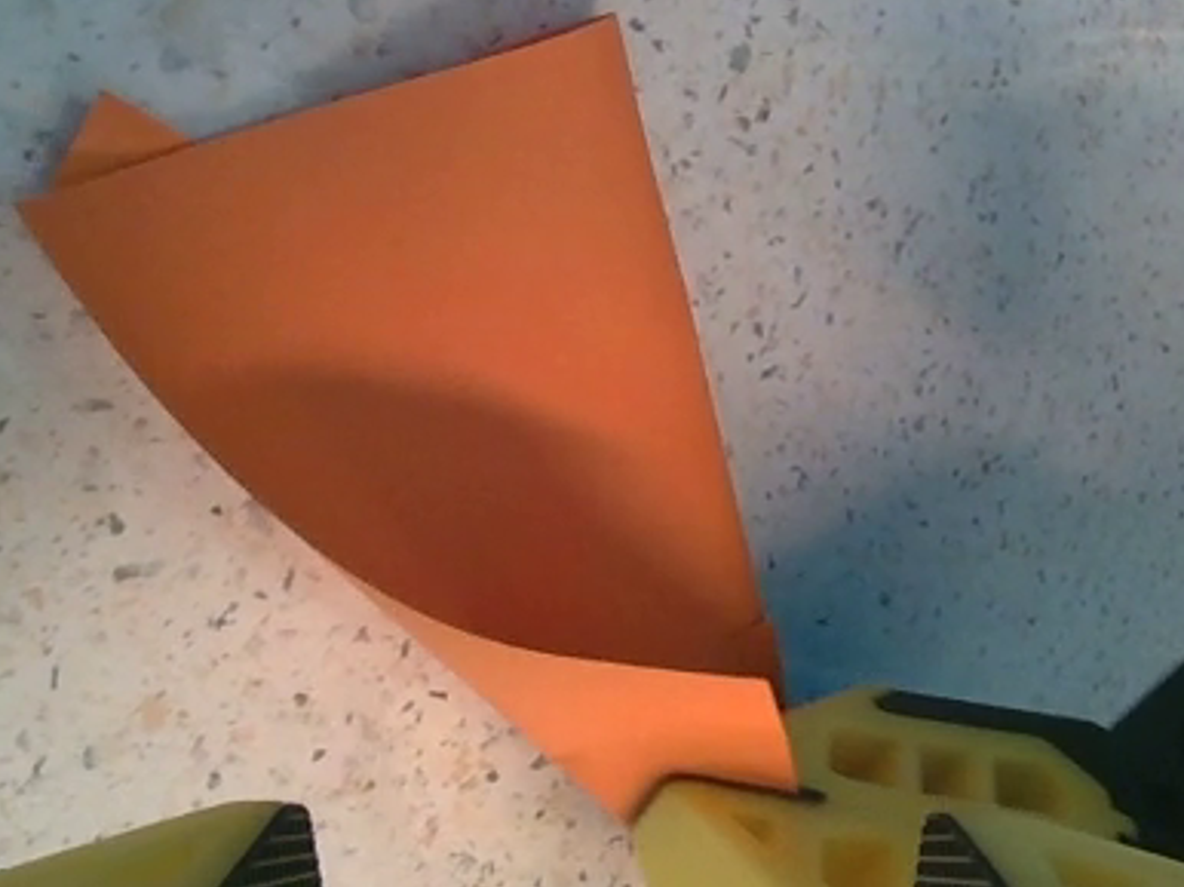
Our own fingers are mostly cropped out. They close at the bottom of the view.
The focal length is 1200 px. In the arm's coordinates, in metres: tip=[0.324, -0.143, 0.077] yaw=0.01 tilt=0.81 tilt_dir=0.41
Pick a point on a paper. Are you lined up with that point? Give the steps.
Paper: pixel (406, 302)
Spot straight below the gripper: (220, 637)
Error right in the image ≈ 0.024 m
Error up in the image ≈ 0.038 m
Image right, in the arm's axes = (cos(yaw), sin(yaw)) = (cos(0.01), sin(0.01)) = (1.000, 0.010)
Image up, in the arm's axes = (-sin(yaw), cos(yaw)) = (-0.010, 1.000)
Move = error right · image right + error up · image up = 0.024 · (1.000, 0.010) + 0.038 · (-0.010, 1.000) = (0.024, 0.038) m
Goal = tip + move = (0.324, -0.143) + (0.024, 0.038) = (0.348, -0.105) m
Length of the move = √(0.024² + 0.038²) = 0.045 m
Lined up (within 0.02 m)? 0.045 ≥ 0.02, so no
